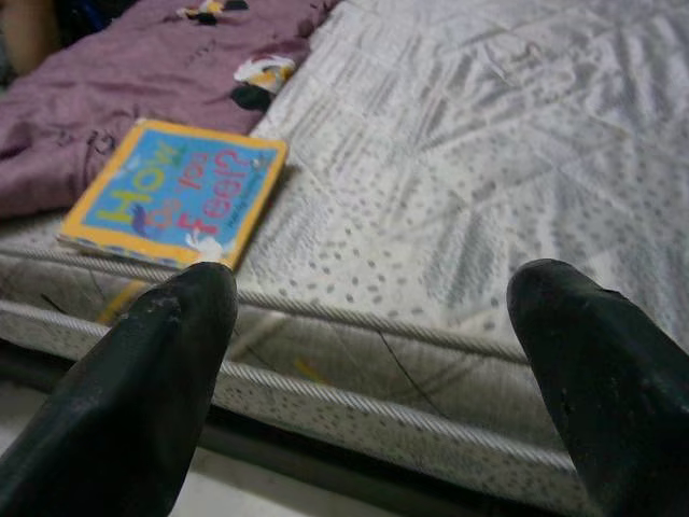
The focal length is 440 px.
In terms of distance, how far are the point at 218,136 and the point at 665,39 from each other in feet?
1.90

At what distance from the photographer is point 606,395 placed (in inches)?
2.59

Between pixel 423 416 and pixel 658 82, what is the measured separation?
46.6 centimetres

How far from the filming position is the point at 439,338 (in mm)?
317

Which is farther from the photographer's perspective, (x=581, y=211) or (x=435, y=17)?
(x=435, y=17)

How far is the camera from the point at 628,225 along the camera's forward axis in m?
0.36

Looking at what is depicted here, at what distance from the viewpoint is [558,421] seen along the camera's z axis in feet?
0.27

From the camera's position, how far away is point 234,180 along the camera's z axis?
44.1cm

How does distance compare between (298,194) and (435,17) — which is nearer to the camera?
(298,194)

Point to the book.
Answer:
(178, 194)

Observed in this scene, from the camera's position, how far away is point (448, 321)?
324 millimetres

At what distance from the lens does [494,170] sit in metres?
0.43

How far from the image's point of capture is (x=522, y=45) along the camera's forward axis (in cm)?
60.3

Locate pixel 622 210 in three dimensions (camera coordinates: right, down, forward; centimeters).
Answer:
(23.5, -4.1, 37.1)

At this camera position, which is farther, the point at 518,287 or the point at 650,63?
the point at 650,63

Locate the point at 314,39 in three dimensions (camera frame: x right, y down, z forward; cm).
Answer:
(-5.2, -35.8, 71.2)

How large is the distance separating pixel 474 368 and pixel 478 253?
0.10m

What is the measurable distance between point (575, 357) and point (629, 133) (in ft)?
1.53
